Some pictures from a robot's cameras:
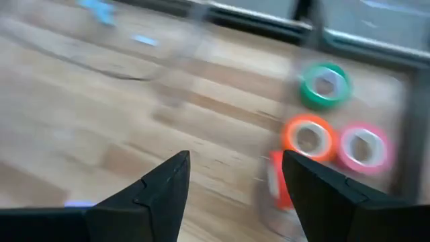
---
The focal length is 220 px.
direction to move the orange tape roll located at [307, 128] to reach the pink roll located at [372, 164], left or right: right
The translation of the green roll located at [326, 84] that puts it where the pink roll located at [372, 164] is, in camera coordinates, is 31 millimeters right, 100 millimeters down and 45 millimeters back.
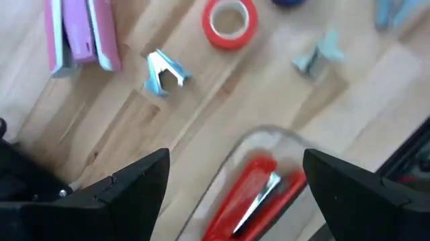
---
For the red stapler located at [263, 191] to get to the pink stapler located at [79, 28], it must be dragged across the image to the left.
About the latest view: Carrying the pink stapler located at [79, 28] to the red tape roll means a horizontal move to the right in the frame.
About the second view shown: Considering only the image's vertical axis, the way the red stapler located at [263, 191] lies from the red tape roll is down.
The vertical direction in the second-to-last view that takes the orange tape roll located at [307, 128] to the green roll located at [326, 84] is up.
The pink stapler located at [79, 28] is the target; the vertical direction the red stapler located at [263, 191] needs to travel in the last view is up.
